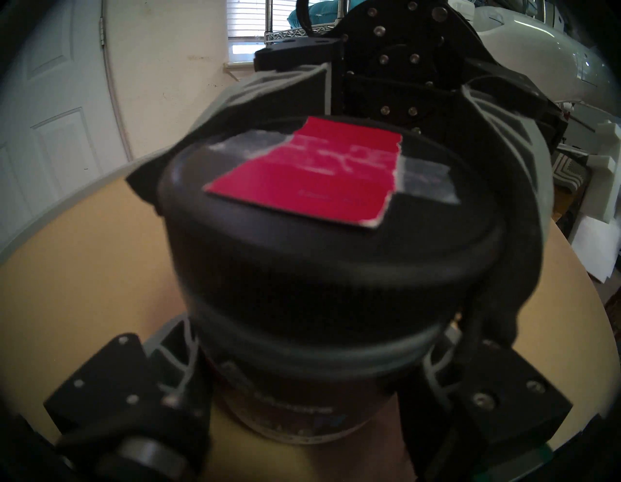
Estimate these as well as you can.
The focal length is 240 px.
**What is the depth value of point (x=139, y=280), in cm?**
12.6

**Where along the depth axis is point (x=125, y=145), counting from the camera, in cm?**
75.6

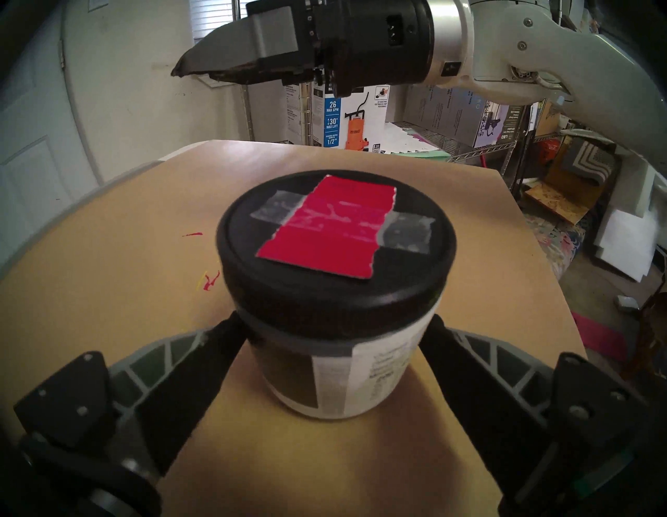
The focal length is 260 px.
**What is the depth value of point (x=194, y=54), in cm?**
12.8

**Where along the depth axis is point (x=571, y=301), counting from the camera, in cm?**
113.7

